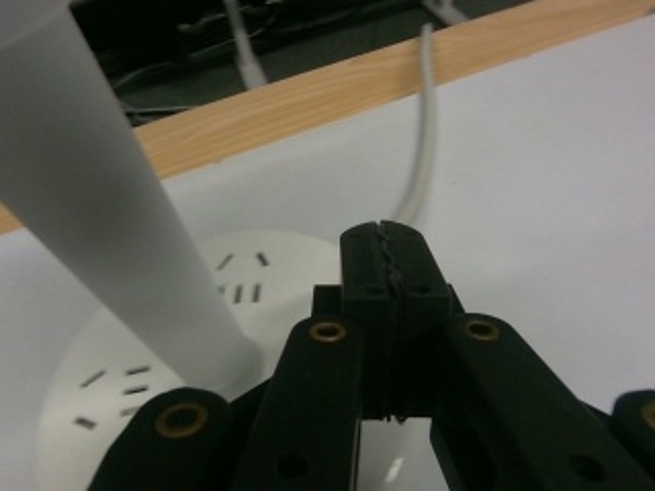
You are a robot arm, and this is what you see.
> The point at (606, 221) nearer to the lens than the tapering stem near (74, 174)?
No.
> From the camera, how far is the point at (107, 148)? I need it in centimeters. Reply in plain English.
The camera depth at the point at (107, 148) is 6.7 cm.
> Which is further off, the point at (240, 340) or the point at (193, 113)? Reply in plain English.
Comparing the point at (193, 113) and the point at (240, 340), the more distant object is the point at (193, 113).
